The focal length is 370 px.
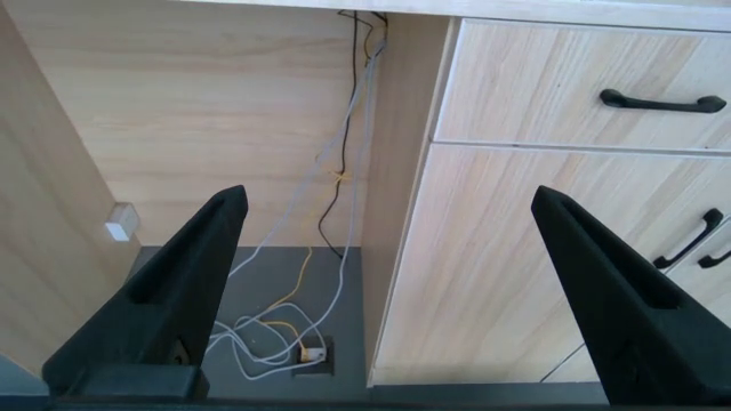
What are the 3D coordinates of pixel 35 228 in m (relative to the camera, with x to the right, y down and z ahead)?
(-0.719, 0.026, 0.871)

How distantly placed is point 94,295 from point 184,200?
0.338m

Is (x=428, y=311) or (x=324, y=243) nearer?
(x=428, y=311)

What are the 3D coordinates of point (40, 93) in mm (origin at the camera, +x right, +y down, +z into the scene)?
(-709, -273, 871)

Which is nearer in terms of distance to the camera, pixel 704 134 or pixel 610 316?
pixel 610 316

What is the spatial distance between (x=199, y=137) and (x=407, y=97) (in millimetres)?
658

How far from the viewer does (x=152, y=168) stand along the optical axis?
1072mm

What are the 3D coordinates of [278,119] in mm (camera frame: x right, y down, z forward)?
(-211, -239, 967)

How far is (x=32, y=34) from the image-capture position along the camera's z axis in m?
0.819

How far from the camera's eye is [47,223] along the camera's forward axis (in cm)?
90.1

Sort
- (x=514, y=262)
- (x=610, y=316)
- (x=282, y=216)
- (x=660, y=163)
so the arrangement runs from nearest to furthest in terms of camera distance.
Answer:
(x=610, y=316)
(x=660, y=163)
(x=514, y=262)
(x=282, y=216)

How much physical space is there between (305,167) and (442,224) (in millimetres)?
623

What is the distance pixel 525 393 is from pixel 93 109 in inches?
49.08

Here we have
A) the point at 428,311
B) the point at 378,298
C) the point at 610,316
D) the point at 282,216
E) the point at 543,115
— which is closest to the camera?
the point at 610,316

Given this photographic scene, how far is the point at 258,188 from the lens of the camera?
44.63 inches

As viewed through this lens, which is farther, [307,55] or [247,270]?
[247,270]

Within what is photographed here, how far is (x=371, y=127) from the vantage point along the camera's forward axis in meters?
0.972

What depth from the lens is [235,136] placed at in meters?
1.003

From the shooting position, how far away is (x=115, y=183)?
1.105 metres

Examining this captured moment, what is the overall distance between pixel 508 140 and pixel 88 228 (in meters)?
1.068

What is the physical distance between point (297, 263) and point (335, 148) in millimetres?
424

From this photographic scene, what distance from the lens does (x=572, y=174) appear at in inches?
18.59

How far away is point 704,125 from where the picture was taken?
427 mm
